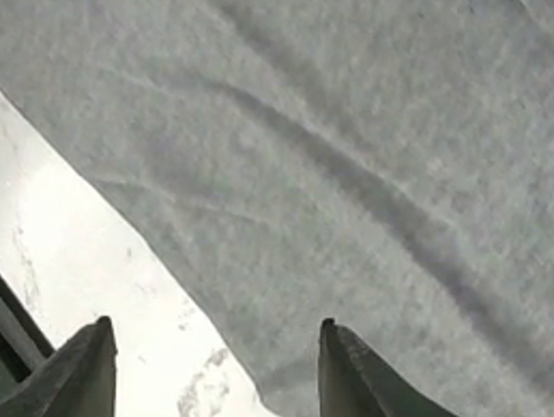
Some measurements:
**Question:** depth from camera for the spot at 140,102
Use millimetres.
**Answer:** 294 mm

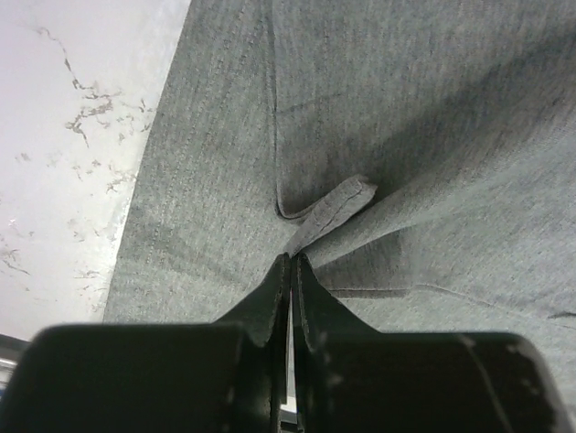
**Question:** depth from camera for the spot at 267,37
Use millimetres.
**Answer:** 116 mm

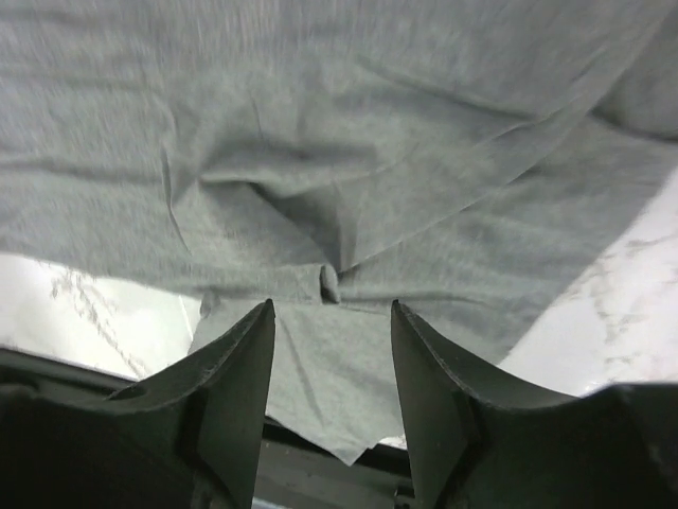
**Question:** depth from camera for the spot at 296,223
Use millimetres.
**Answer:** 245 mm

